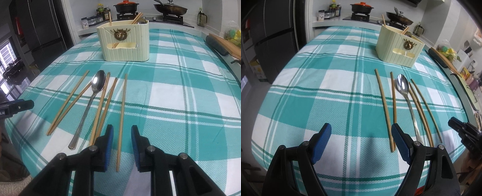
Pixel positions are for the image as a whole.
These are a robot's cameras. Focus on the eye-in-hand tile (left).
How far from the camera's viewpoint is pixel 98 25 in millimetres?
802

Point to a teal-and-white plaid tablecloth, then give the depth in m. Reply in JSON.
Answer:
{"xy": [184, 86], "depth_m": 0.226}

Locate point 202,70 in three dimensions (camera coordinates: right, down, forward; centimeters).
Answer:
(26.3, -9.1, 26.4)

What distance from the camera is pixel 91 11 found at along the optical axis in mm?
856

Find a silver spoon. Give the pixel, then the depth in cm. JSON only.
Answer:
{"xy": [98, 82], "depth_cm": 25.2}

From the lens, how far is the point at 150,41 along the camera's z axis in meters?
0.458

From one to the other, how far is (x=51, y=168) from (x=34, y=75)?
2.288m

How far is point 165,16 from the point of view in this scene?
68.6cm

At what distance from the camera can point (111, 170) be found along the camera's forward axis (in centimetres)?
13.1

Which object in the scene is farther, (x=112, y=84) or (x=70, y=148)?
(x=112, y=84)

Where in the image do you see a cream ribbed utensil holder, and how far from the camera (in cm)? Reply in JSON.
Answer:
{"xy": [126, 41], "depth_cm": 28.3}

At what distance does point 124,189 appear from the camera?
108mm

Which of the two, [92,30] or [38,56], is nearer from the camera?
[92,30]

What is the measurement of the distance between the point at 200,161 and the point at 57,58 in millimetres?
686

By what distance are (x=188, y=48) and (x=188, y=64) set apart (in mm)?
167

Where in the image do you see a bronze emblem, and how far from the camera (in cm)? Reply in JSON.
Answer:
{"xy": [121, 34], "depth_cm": 26.7}

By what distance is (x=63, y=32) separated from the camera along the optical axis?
74.2 cm

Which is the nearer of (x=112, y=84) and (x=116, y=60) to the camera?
(x=112, y=84)

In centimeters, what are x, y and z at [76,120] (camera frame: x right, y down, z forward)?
(-9.0, 4.6, 20.3)

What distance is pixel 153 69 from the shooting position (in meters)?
0.287

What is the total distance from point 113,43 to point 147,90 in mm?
183
